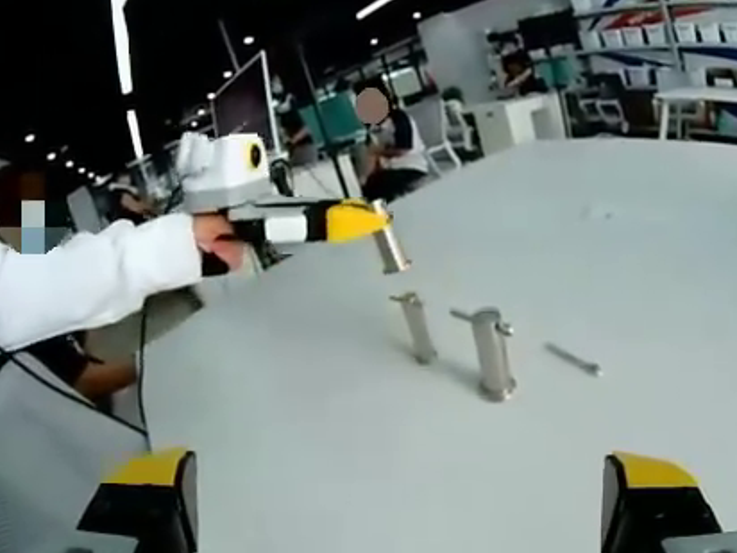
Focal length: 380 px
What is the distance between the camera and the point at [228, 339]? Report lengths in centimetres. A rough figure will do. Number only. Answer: 47
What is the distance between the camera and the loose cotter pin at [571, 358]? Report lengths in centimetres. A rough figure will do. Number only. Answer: 25
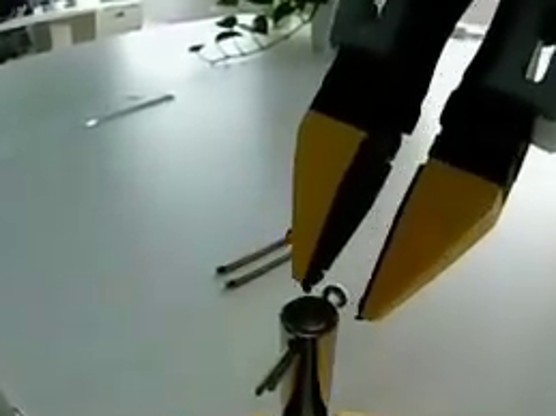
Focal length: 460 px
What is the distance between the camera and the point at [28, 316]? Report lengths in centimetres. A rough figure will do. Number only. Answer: 18
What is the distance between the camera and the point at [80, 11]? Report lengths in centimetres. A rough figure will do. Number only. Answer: 281
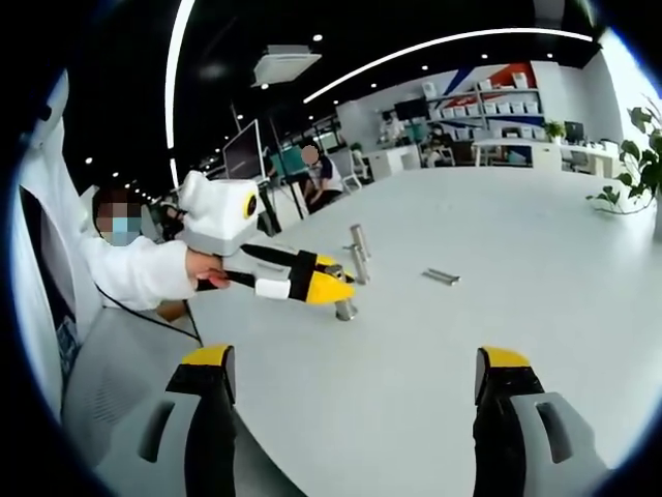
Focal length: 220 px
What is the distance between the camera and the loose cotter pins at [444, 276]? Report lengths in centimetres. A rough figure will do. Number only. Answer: 28
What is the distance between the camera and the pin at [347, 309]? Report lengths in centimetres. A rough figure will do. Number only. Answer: 26
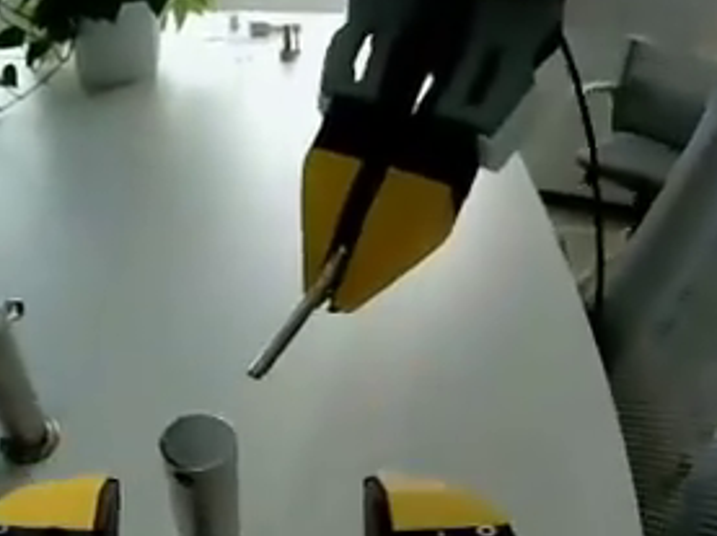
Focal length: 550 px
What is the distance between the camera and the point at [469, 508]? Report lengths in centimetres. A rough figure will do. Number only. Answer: 10
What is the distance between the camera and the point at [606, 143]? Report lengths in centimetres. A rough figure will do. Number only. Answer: 163
